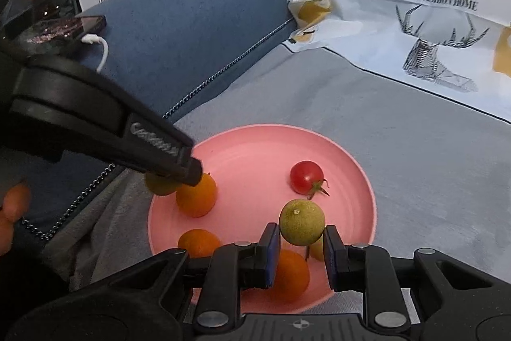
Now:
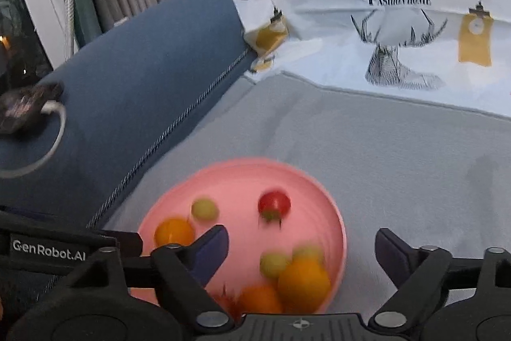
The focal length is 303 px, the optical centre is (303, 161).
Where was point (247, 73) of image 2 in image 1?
[286, 41]
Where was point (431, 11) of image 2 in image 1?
[475, 17]
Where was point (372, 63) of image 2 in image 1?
[411, 55]
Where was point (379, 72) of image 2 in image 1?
[416, 65]
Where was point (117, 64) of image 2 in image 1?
[163, 9]
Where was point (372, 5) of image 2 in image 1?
[418, 0]
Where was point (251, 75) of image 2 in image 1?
[290, 45]
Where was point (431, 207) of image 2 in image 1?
[452, 201]
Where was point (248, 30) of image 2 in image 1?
[294, 0]
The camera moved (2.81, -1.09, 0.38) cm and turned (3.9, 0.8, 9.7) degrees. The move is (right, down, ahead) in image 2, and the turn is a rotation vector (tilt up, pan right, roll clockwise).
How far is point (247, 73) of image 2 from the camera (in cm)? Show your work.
Same point in image 1: (286, 41)
Lens distortion: too large to triangulate
Depth by eye: about 48.9 cm
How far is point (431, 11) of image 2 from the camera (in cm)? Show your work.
Same point in image 1: (475, 17)
Lens distortion: too large to triangulate
Depth by eye: about 41.5 cm
